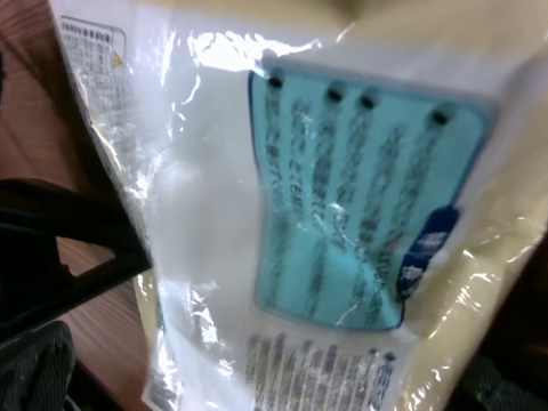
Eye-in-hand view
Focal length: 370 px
[INFO] the surface at <1, 184> depth value (millimeters): 154
[INFO] spatial distance the surface at <497, 272> to the surface at <438, 290> (millimeters): 13
[INFO] the surface at <497, 272> camera distance (millimeters): 79
[INFO] the surface at <542, 248> z distance from camera (millimeters): 75
[INFO] distance camera to the surface at <493, 218> (millimeters): 78
[INFO] deeper object, the surface at <30, 199> vs the surface at <516, 176>: surface at <30, 199>
[INFO] distance from the surface at <493, 218> to the surface at <1, 184> (millimeters): 182
[INFO] est. distance the surface at <542, 248> to the surface at <30, 199> (millimeters): 167
